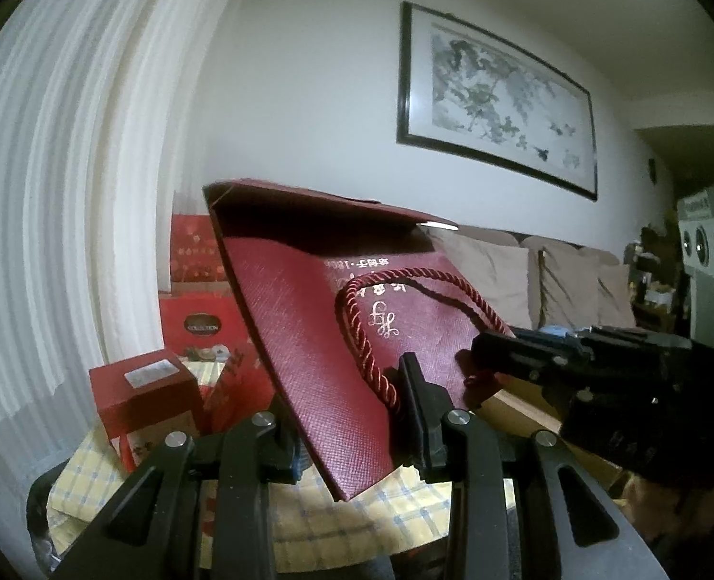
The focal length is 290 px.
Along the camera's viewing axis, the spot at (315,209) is 131 millimetres out.
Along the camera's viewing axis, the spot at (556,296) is 1272 millimetres out.
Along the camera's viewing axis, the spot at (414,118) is 1259 millimetres out.
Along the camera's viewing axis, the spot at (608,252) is 1587 millimetres out.
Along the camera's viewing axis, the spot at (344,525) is 216 millimetres out.
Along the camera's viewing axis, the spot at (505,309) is 1142 millimetres out.
